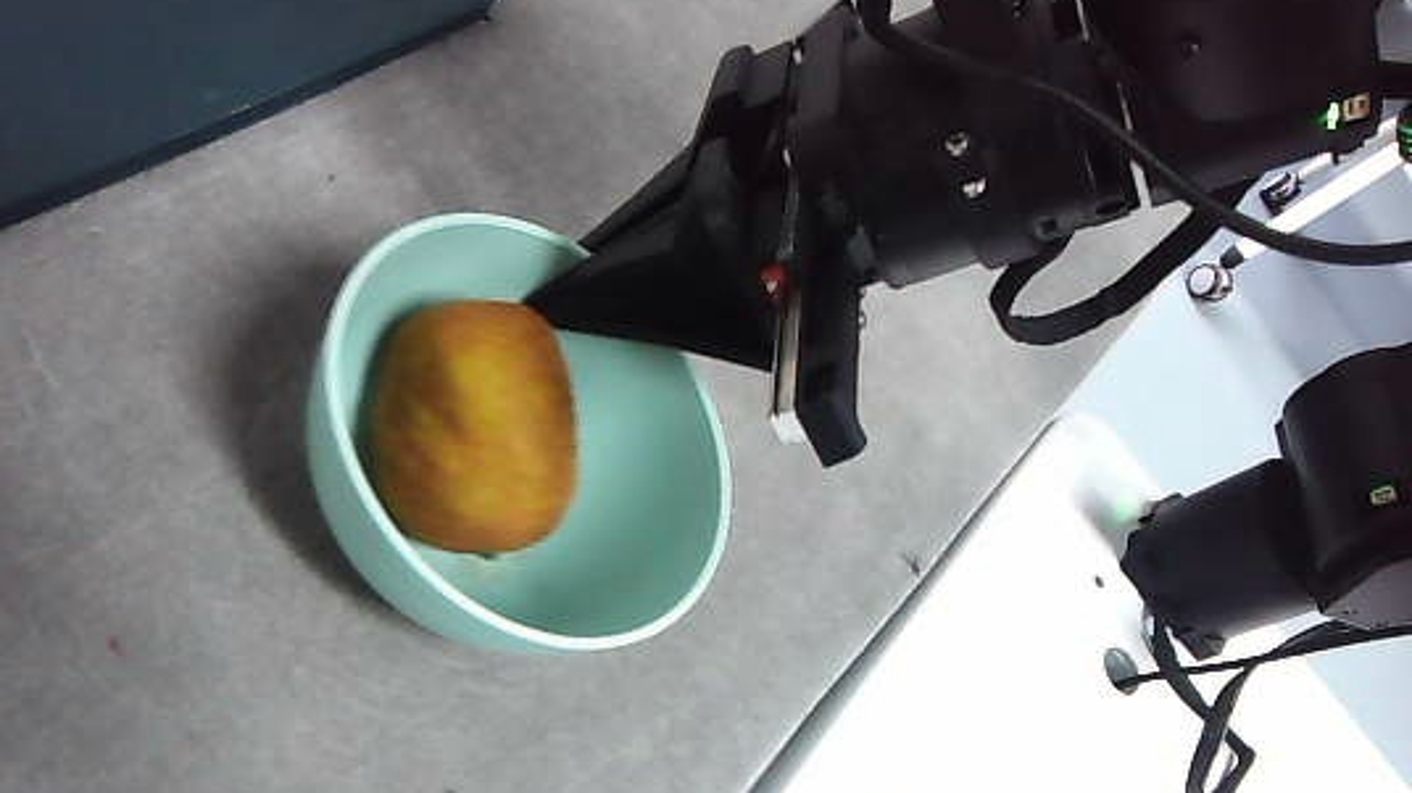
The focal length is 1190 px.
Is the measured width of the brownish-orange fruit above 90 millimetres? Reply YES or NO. NO
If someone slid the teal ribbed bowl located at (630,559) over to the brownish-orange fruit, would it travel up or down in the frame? up
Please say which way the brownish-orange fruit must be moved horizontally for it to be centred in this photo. right
